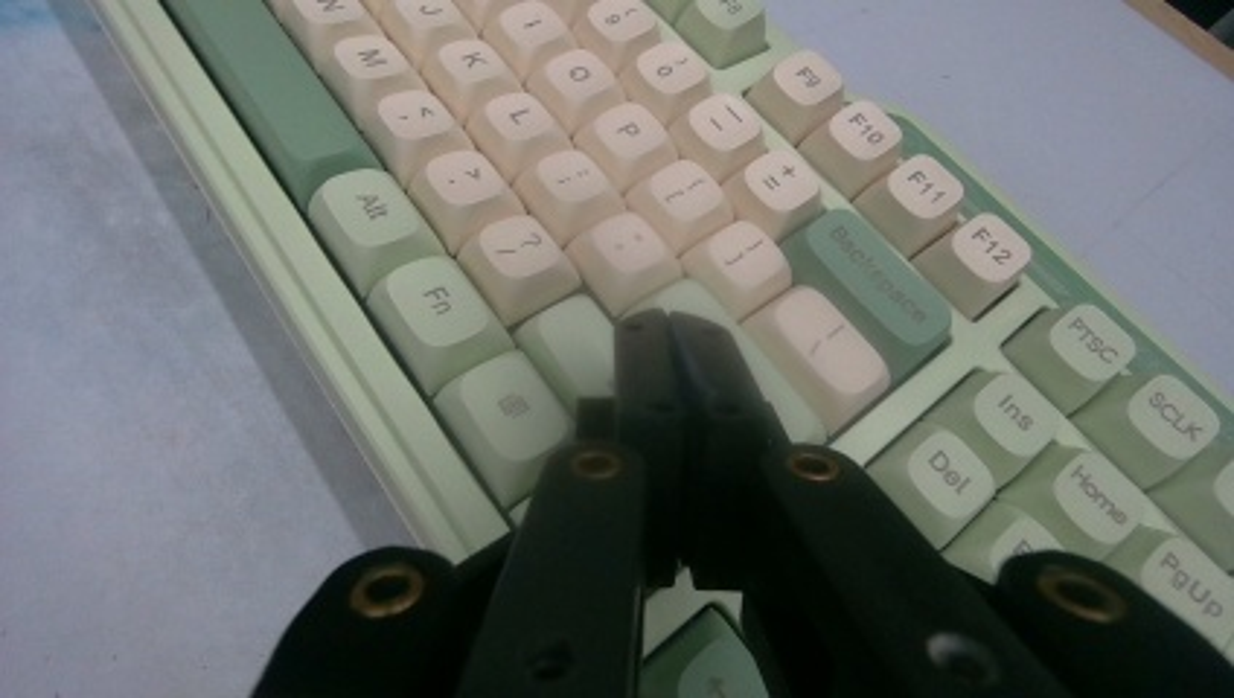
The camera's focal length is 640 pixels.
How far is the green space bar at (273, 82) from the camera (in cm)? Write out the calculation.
Real size ≈ 1.7 cm
Endpoints: (234, 109), (305, 62)
Size in pixels = √((305 − 234)² + (109 − 62)²) = 85 px
Distance from the camera = focal length × real size ÷ size in pixels = 640 × 1.7 ÷ 85 = 12.8 cm
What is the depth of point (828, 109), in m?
0.148
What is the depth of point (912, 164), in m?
0.139
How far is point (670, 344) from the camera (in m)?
0.091
